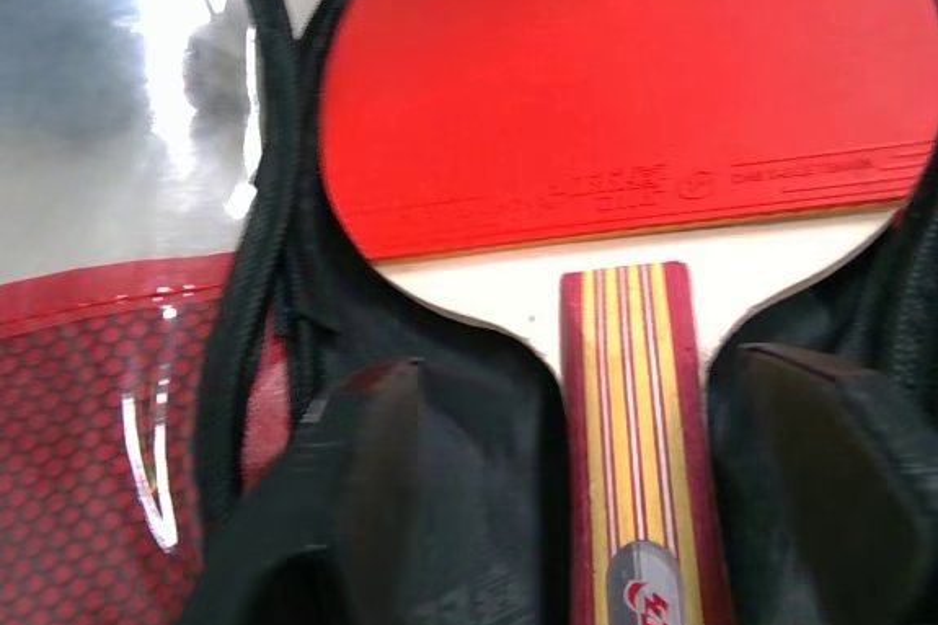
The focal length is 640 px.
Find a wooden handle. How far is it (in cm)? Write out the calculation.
Position in the image: (637, 429)
Edge pixels: (573, 478), (707, 473)
Size in the image = √((707 - 573)² + (478 - 473)²) = 134 px
True size ≈ 2.2 cm
Distance = focal length × true size / size in the image = 640 × 2.2 / 134 = 10.5 cm
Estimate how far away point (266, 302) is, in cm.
13.3
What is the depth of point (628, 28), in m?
0.15
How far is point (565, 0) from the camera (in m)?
0.15
